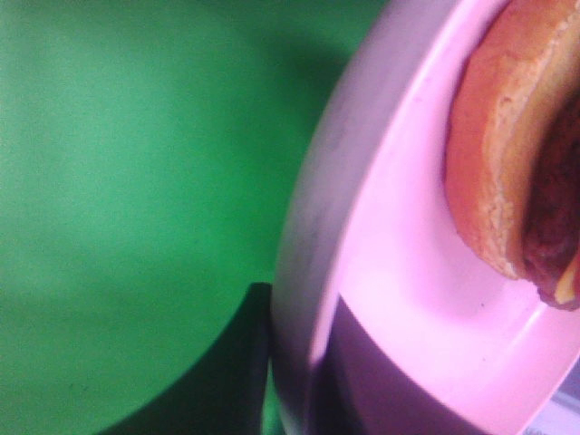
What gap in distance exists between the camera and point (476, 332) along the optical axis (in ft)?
0.617

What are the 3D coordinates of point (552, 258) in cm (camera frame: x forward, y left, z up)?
(12.7, -7.3, -1.6)

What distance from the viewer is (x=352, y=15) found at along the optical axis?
0.242 m

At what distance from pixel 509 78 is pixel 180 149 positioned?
0.128 m

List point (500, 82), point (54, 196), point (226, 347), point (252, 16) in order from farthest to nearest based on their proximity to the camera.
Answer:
point (252, 16) > point (54, 196) > point (500, 82) > point (226, 347)

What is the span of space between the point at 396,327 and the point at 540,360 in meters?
0.098

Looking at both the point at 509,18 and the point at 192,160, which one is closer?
the point at 509,18

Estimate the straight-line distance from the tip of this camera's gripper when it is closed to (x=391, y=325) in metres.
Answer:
0.046

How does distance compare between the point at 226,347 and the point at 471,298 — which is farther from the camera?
the point at 471,298

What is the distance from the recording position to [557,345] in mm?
210

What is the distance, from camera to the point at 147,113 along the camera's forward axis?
181mm

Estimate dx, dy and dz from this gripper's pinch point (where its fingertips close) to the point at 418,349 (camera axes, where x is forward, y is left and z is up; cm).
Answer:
(5.0, -4.2, -1.5)

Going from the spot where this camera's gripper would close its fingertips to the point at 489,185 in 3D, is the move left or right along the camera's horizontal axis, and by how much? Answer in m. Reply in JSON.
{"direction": "right", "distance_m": 0.052}

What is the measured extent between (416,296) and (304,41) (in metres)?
0.136

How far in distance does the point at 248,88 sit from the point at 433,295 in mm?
120

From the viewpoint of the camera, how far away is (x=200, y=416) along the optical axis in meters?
0.065

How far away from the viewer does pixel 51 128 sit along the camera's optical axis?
160 mm

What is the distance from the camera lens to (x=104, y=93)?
16.9 centimetres

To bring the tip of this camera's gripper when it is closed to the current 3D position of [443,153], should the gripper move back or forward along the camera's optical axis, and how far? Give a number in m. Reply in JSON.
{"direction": "forward", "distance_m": 0.024}

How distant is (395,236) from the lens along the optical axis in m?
0.139

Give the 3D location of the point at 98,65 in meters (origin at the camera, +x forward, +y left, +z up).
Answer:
(0.166, 0.070, 0.049)

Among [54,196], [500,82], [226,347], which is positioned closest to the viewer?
[226,347]

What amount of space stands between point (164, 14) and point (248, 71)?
44 millimetres

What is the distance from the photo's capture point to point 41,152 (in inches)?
6.28

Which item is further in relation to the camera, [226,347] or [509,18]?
[509,18]

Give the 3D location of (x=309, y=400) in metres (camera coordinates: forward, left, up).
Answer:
(0.085, -0.004, -0.037)

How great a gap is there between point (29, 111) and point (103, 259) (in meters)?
0.061
